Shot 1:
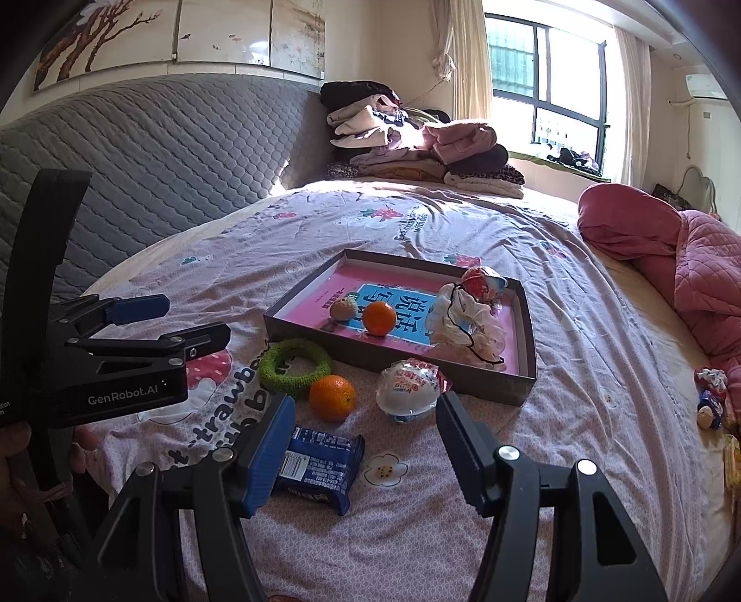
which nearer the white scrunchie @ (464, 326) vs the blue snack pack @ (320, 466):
blue snack pack
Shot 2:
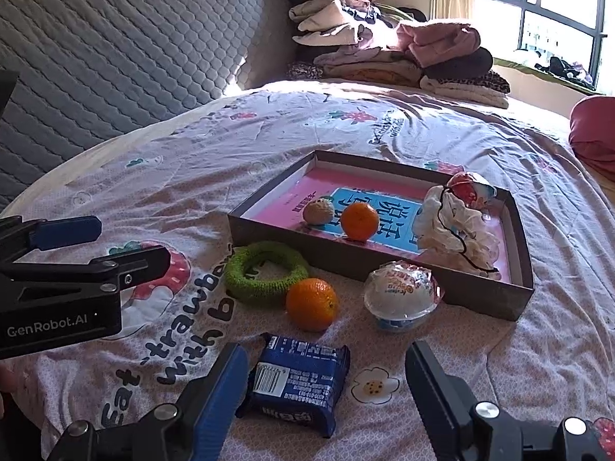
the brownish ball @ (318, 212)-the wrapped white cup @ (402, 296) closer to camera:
wrapped white cup
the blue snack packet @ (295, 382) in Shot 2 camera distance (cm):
18.7
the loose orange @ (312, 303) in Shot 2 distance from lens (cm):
22.7
